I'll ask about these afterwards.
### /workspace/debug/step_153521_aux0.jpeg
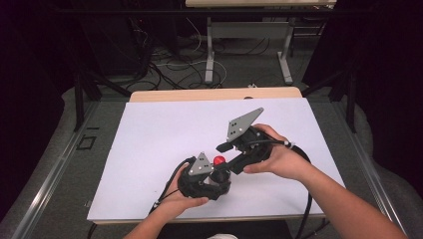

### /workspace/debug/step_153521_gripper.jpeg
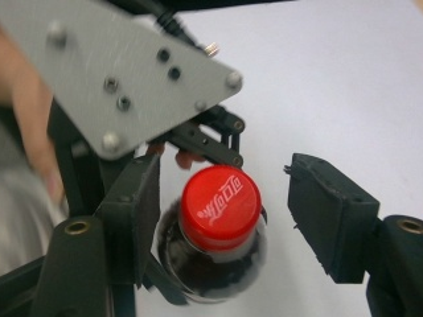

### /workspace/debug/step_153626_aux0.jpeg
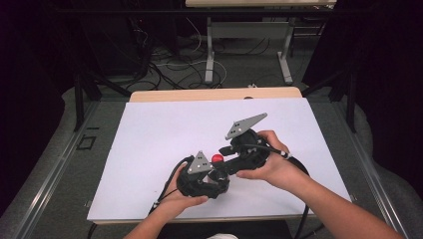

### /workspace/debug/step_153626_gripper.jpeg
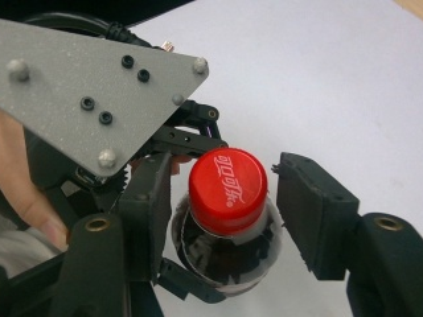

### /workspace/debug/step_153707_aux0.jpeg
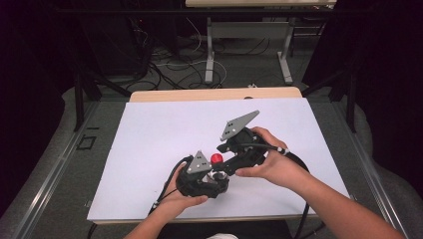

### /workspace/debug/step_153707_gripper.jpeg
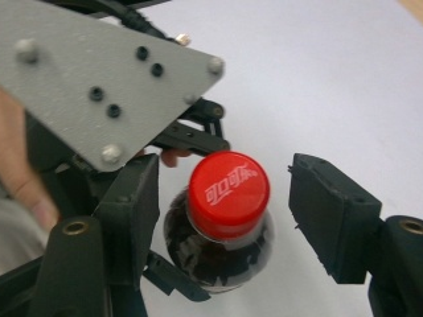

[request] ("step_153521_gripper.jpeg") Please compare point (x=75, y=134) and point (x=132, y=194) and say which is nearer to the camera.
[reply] Point (x=132, y=194) sits closer.
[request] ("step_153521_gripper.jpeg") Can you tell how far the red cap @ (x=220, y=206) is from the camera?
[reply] Approximately 4.3 in.
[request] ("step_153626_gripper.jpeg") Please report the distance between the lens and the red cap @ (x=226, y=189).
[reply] It's 4.4 in away.
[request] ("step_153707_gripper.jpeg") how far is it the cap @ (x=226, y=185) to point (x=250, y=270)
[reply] roughly 2.4 in
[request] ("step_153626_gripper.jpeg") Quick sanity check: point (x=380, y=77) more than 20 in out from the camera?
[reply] No
